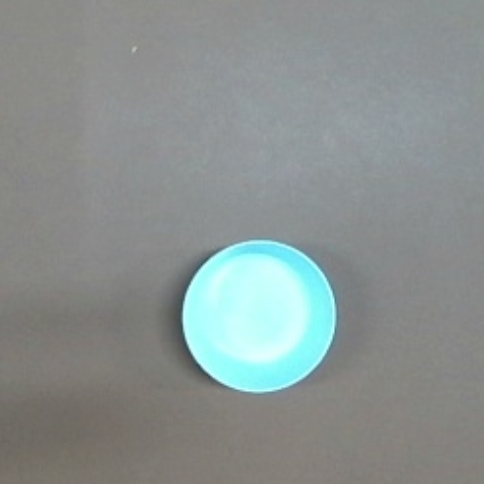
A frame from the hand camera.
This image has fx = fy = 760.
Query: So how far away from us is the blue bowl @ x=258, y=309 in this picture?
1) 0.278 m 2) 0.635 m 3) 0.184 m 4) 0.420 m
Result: 2
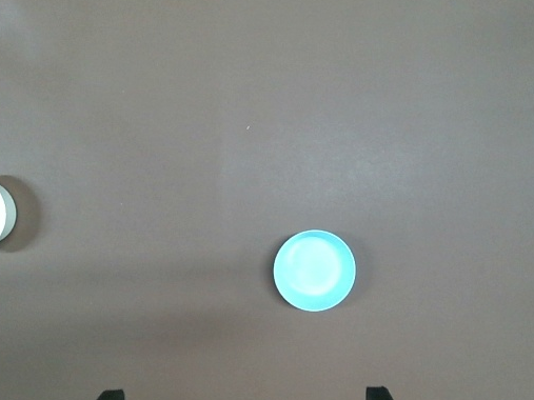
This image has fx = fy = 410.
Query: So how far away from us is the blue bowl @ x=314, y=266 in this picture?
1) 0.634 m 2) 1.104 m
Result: 1
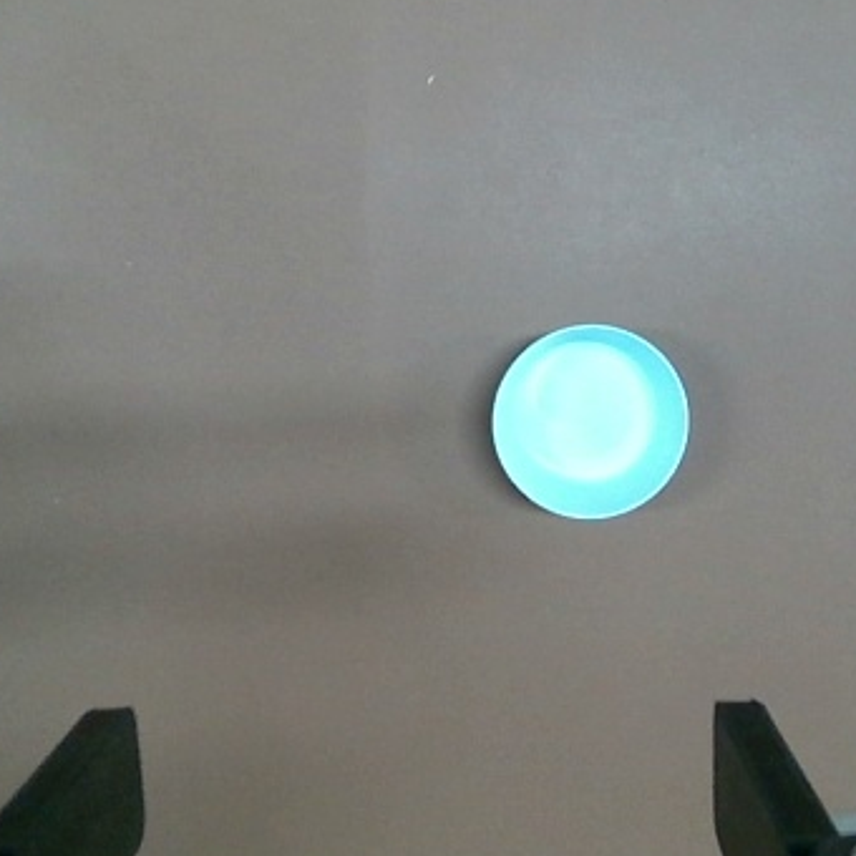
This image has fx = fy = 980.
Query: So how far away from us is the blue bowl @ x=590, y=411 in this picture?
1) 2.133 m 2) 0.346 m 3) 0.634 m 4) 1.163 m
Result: 3
